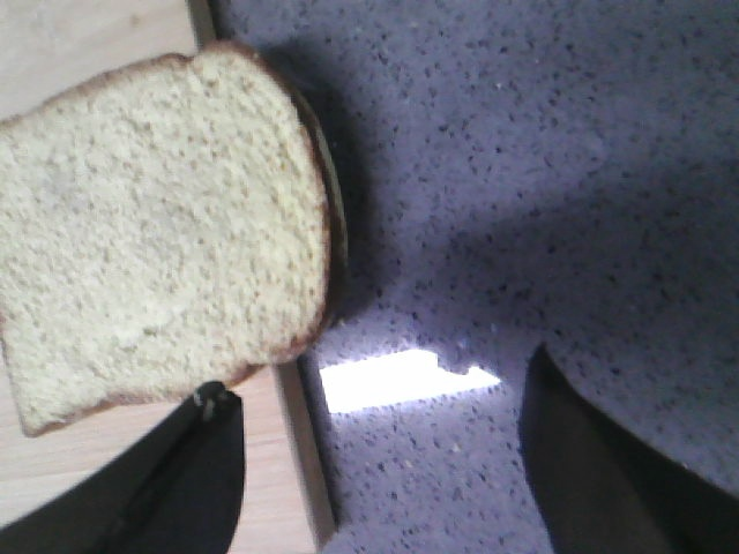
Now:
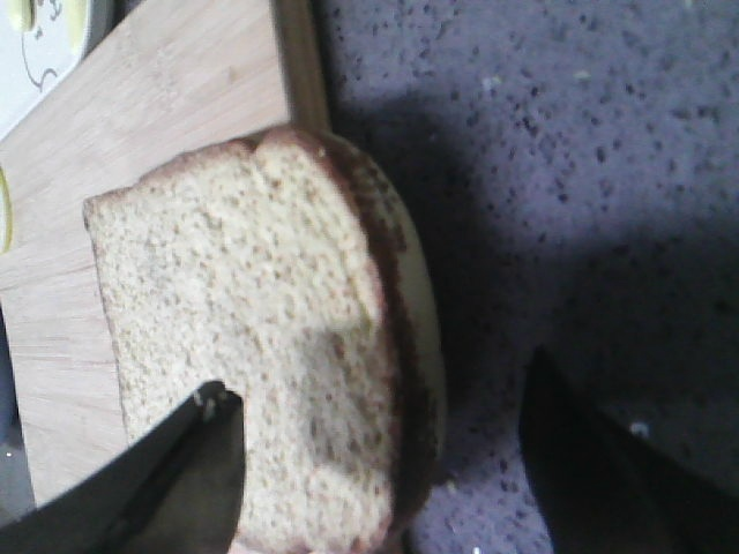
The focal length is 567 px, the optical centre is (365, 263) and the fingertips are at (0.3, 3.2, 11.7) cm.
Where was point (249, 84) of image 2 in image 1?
[155, 28]
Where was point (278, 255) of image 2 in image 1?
[215, 138]
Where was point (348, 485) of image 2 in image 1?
[286, 298]
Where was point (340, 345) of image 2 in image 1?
[275, 195]
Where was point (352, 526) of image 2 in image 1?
[291, 328]
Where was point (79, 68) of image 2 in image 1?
out of view
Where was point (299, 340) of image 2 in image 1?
[237, 201]
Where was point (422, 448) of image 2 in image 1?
[339, 261]
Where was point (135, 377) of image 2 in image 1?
[24, 302]
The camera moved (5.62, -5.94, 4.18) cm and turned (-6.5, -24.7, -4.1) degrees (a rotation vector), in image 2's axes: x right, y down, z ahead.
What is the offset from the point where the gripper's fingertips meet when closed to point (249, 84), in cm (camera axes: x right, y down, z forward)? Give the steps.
Match in image 1: (155, 28)
Lens distortion: small
With the camera's turn undone = (155, 28) rotated by (6.5, 24.7, 4.1) degrees = (424, -42)
Disparity in x = 424 - 249 = 175 px
Pixels from centre = 424 - 365 = 59 px
Depth = (focal length * move right - pixels from centre * move ahead) / disparity = (567 * 5.62 - 59 * 4.18) / 175 = (3186.54 - 246.62) / 175 = 2939.92 / 175 = 16.8 cm
Right of the camera = (x - centre x) * depth / focal length = (249 - 365) * 16.8 / 567 = -3.4 cm
Down from the camera = (y - centre y) * depth / focal length = (84 - 263) * 16.8 / 567 = -5.3 cm
From the fingertips = (right, down, depth) - fingertips = (-3.4, -5.3, 16.8) - (0.3, 3.2, 11.7) = (-3.7, -8.5, 5.1) cm
Between the fingers? no
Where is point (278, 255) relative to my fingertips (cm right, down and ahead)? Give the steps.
Match in image 1: (215, 138)
Lens distortion: small
With the camera's turn undone = (215, 138) rotated by (6.5, 24.7, 4.1) degrees = (475, 68)
Disparity in x = 475 - 278 = 197 px
Pixels from centre = 475 - 365 = 110 px
Depth = (focal length * move right - pixels from centre * move ahead) / disparity = (567 * 5.62 - 110 * 4.18) / 197 = (3186.54 - 459.8) / 197 = 2726.74 / 197 = 13.8 cm
Right of the camera = (x - centre x) * depth / focal length = (278 - 365) * 13.8 / 567 = -2.1 cm
Down from the camera = (y - centre y) * depth / focal length = (255 - 263) * 13.8 / 567 = -0.2 cm
From the fingertips = (right, down, depth) - fingertips = (-2.1, -0.2, 13.8) - (0.3, 3.2, 11.7) = (-2.4, -3.4, 2.1) cm
Between the fingers? no
